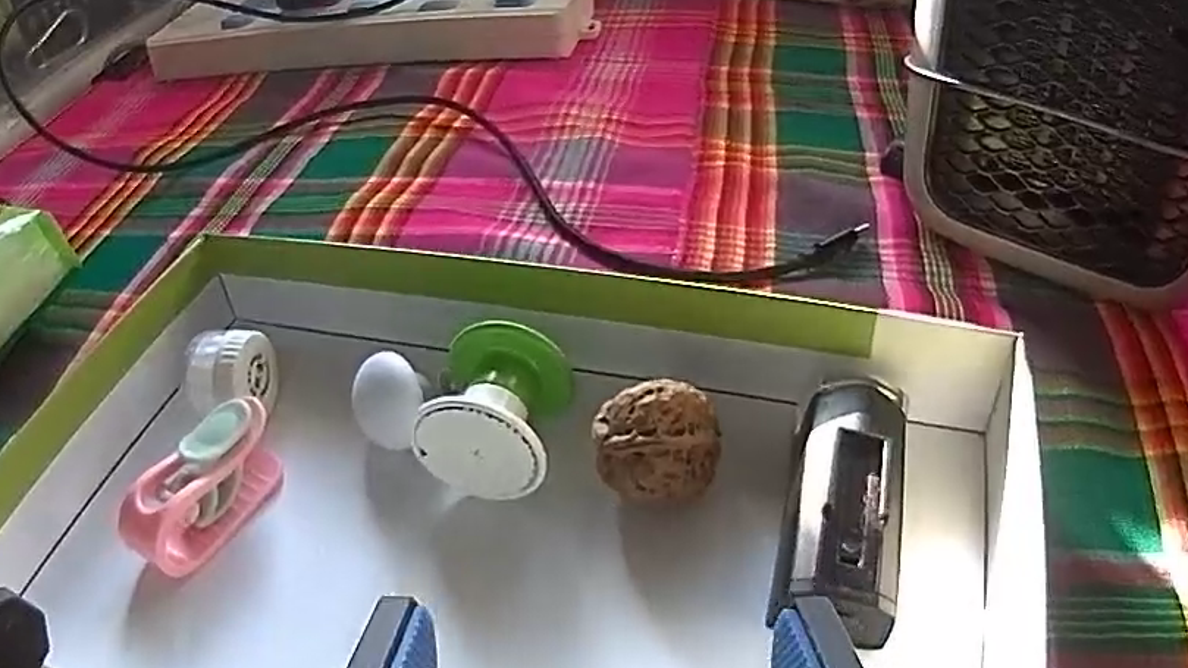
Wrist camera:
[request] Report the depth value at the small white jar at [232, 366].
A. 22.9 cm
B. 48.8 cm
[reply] A
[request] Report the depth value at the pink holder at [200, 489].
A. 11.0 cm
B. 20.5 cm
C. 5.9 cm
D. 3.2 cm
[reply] B
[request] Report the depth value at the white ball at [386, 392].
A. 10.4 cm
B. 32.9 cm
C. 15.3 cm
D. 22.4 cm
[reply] D
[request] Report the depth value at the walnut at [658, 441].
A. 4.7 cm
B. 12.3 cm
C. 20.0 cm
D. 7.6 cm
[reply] C
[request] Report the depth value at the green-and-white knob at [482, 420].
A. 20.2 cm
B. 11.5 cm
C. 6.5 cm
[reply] A
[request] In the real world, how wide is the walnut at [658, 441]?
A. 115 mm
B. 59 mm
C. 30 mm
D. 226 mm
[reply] C
